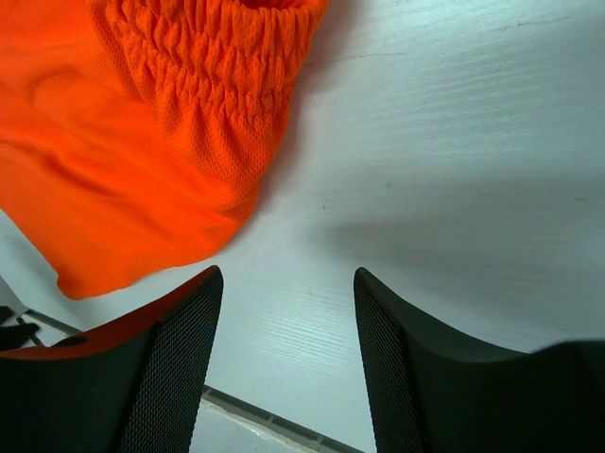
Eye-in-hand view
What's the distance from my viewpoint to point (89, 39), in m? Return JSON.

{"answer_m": 0.185}

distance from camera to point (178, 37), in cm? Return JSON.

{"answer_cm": 13.3}

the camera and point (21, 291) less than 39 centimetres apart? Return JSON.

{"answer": false}

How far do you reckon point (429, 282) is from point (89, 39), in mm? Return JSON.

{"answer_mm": 207}

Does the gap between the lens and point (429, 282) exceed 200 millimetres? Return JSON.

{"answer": false}

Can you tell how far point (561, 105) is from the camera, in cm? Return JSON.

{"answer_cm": 11.2}

